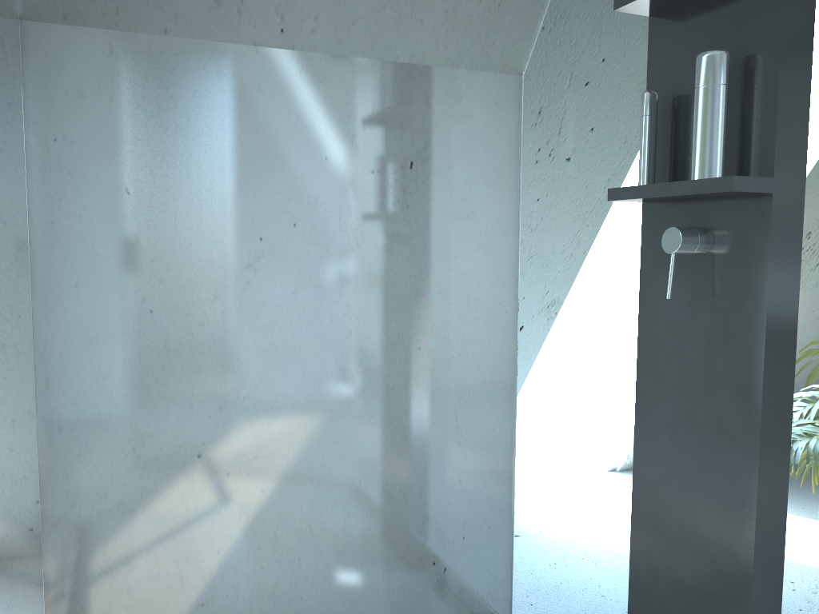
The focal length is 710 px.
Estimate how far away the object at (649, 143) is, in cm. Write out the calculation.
Endpoints: (649, 90), (646, 184)
Actual size ≈ 14.5 cm
Apparent size = √((649 - 646)² + (184 - 90)²) = 94 px
Depth = focal length × actual size / apparent size = 710 × 14.5 / 94 = 109.5 cm
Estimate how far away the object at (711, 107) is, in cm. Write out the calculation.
Endpoints: (712, 51), (706, 178)
Actual size ≈ 17.7 cm
Apparent size = √((712 - 706)² + (178 - 51)²) = 127 px
Depth = focal length × actual size / apparent size = 710 × 17.7 / 127 = 99.0 cm
